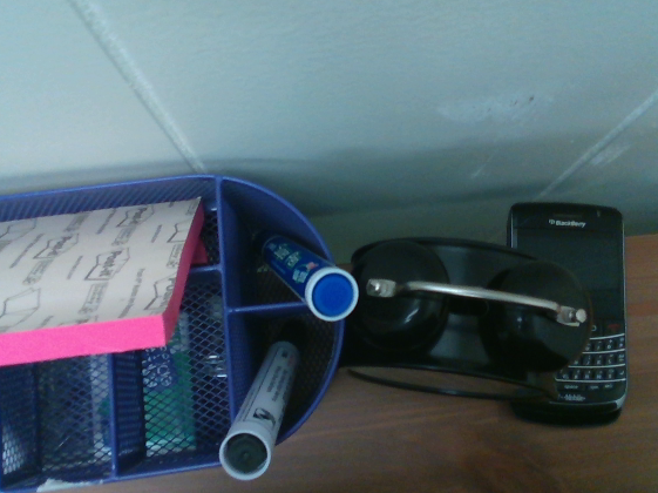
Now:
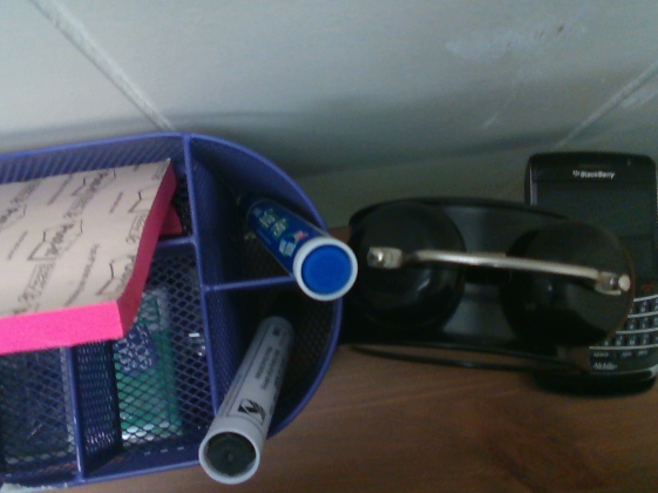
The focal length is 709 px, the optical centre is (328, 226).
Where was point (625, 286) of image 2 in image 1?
[582, 319]
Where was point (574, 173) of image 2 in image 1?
[549, 221]
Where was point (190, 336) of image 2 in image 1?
[209, 356]
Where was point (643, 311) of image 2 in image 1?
[609, 348]
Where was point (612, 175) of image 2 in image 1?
[583, 224]
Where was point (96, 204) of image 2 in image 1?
[139, 235]
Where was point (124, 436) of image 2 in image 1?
[148, 444]
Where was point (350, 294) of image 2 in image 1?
[351, 317]
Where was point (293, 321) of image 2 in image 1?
[299, 346]
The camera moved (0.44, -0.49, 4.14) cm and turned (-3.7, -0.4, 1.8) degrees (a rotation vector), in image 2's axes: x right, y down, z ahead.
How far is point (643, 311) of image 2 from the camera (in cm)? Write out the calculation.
In image 1: (609, 348)
Lens distortion: small
Corrected for the turn = (609, 348) rotated by (3.7, 0.4, -1.8) degrees = (615, 293)
Parallax in x = 615 − 643 = -28 px
Pixels from centre = 615 − 328 = 287 px
Depth = (focal length × move right − pixels from centre × move ahead) ÷ parallax = (709 × 0.44 − 287 × 4.14) ÷ (-28) = (311.96 − 1188.18) ÷ (-28) = -876.22 ÷ (-28) = 31.3 cm
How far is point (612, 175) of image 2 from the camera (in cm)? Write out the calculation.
In image 1: (583, 224)
Lens distortion: small
Corrected for the turn = (583, 224) rotated by (3.7, 0.4, -1.8) degrees = (588, 170)
Parallax in x = 588 − 612 = -24 px
Pixels from centre = 588 − 328 = 260 px
Depth = (focal length × move right − pixels from centre × move ahead) ÷ parallax = (709 × 0.44 − 260 × 4.14) ÷ (-24) = (311.96 − 1076.4) ÷ (-24) = -764.44 ÷ (-24) = 31.9 cm
